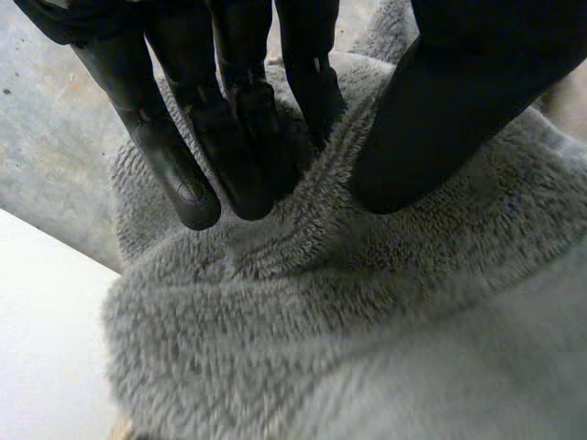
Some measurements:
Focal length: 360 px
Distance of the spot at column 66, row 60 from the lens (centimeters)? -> about 41.8 centimeters
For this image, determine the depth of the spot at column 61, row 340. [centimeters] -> about 36.4 centimeters
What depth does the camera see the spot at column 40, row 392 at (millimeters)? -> about 328 millimeters
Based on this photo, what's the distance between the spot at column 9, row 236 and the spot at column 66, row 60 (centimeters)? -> about 21.5 centimeters
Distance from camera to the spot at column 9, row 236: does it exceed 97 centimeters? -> no
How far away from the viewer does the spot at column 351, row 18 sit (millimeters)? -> about 458 millimeters
